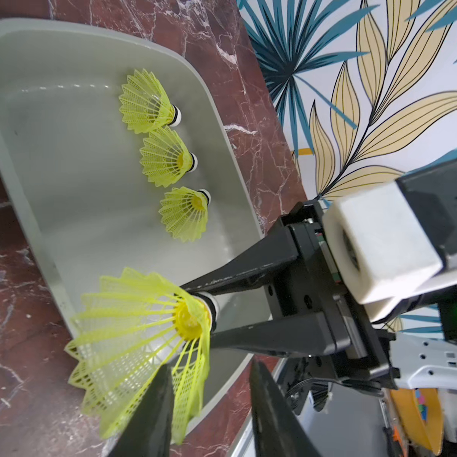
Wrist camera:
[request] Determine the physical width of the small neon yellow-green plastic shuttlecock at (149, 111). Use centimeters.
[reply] About 6.1 centimeters across.
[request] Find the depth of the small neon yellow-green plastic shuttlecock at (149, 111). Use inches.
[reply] It's 12.6 inches away.
